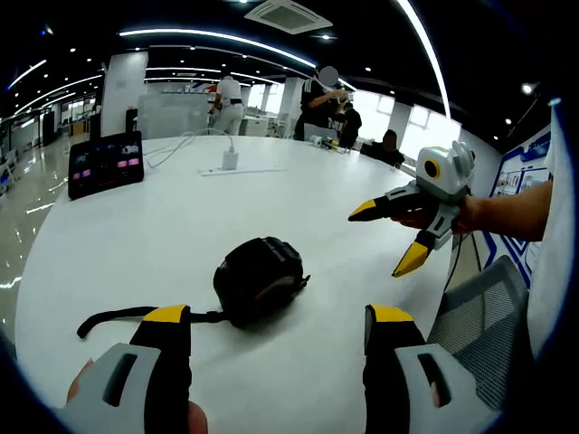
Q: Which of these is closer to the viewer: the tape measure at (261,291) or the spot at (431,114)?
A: tape measure at (261,291)
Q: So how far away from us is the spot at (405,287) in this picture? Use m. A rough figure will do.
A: 0.26
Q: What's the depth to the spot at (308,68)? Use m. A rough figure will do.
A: 4.06
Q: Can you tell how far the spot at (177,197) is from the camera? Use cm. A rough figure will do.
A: 36
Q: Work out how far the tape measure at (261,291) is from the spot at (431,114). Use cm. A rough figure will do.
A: 569
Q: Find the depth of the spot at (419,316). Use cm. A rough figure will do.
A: 21
